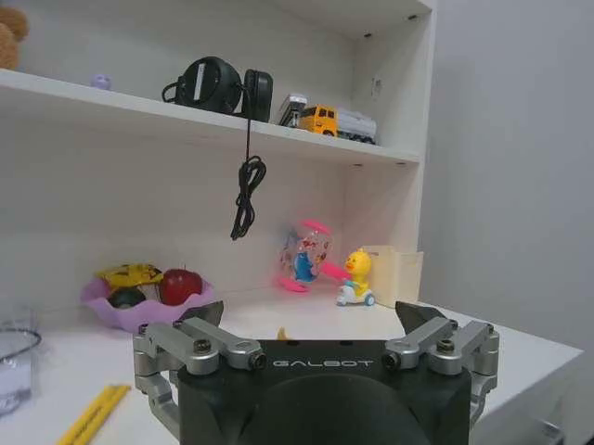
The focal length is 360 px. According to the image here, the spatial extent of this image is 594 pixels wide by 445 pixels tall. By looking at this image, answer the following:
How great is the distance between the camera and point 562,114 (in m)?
0.902

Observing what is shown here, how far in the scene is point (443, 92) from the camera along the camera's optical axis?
44.52 inches

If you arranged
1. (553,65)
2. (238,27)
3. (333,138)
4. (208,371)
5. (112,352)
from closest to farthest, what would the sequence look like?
1. (208,371)
2. (112,352)
3. (333,138)
4. (238,27)
5. (553,65)

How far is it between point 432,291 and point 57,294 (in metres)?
1.024

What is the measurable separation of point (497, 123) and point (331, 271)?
628mm

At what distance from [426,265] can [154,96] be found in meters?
0.939

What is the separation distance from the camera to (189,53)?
0.739 meters

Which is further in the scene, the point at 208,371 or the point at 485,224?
the point at 485,224

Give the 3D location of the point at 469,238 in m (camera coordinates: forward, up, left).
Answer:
(1.080, -0.041, -0.525)

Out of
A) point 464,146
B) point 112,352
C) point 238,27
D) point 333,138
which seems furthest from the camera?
point 464,146

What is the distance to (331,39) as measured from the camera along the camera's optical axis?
95.8cm

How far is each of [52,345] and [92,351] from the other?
0.214ft

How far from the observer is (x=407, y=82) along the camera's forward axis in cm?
87.3

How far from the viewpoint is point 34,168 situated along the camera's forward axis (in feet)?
1.972

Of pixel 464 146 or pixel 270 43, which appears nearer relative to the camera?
pixel 270 43

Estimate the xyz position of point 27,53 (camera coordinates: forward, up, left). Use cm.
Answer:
(58.3, 28.0, 43.2)

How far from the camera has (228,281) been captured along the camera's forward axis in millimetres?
845

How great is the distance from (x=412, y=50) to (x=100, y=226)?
2.607ft

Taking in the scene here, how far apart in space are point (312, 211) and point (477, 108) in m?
0.582

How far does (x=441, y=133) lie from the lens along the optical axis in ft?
3.739

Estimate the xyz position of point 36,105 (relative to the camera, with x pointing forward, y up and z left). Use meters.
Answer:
(0.469, 0.157, 0.336)

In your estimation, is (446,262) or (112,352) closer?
(112,352)

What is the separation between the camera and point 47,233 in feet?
2.043
